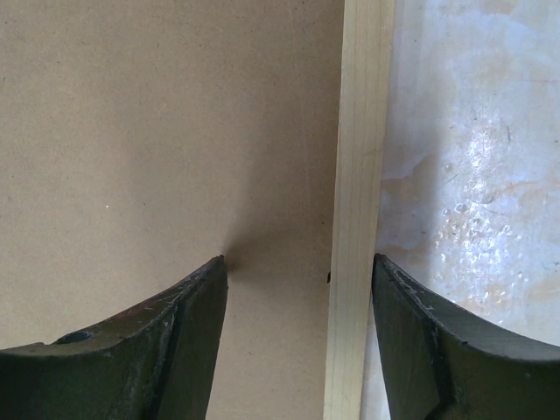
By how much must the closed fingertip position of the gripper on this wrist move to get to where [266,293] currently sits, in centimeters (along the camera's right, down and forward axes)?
(-1.3, 1.4, 1.5)

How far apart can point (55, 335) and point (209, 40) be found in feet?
0.56

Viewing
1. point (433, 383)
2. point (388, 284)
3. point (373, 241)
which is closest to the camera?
point (433, 383)

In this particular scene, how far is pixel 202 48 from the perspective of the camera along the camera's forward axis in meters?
0.14

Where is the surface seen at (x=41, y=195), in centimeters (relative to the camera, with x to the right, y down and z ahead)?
(-11.1, -0.7, 18.4)

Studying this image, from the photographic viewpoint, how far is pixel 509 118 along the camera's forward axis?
122 mm

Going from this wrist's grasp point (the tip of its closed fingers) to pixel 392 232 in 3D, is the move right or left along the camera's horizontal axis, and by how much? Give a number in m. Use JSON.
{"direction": "right", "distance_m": 0.036}

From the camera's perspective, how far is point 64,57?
159 mm

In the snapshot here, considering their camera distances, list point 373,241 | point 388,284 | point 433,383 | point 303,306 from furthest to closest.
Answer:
point 303,306 > point 373,241 > point 388,284 > point 433,383

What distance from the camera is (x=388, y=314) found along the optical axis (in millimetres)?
114

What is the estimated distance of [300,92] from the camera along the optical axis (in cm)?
13.6

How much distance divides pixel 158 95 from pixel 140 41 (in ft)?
0.07

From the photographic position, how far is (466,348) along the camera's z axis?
2.42 inches

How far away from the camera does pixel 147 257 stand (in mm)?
175

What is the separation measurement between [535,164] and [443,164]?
30mm

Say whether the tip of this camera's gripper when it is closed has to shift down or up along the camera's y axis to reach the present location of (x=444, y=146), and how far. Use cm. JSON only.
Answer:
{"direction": "up", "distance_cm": 4.4}

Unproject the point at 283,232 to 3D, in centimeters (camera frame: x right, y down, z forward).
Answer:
(0.2, 0.9, 15.3)

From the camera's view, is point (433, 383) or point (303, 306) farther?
point (303, 306)

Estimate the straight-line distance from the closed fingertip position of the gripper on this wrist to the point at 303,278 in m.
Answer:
0.01

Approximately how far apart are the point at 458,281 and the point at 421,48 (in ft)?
0.28

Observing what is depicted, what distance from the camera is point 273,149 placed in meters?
0.14

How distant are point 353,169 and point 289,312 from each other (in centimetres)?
6.9

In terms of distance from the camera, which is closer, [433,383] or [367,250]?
[433,383]

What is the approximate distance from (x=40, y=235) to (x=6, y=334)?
0.225 ft

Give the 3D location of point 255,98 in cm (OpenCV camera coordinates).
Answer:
(-0.9, -4.1, 14.1)

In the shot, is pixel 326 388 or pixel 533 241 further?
pixel 326 388

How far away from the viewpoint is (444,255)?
14.0cm
